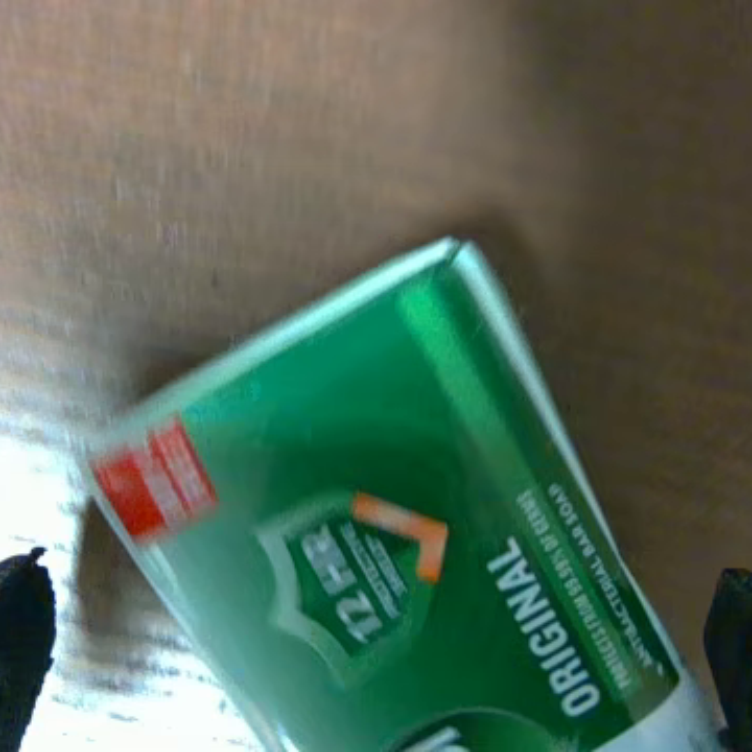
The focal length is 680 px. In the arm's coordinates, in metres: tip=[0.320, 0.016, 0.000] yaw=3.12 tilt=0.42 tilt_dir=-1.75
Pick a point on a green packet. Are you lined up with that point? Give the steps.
Green packet: pixel (343, 491)
Spot straight below the gripper: (370, 621)
Gap right in the picture: about -0.004 m
Gap up in the picture: about 0.021 m
Picture right, in the arm's axes = (cos(yaw), sin(yaw)) = (cos(3.12), sin(3.12)) = (-1.000, 0.022)
Picture up, in the arm's axes = (-sin(yaw), cos(yaw)) = (-0.022, -1.000)
Move = gap right * picture right + gap up * picture up = -0.004 * (-1.000, 0.022) + 0.021 * (-0.022, -1.000) = (0.004, -0.021) m
Goal = tip + move = (0.320, 0.016) + (0.004, -0.021) = (0.324, -0.005) m
Length of the move = sqrt(0.004^2 + (-0.021)^2) = 0.021 m
Lined up (within 0.02 m)? 0.021 >= 0.02, so no
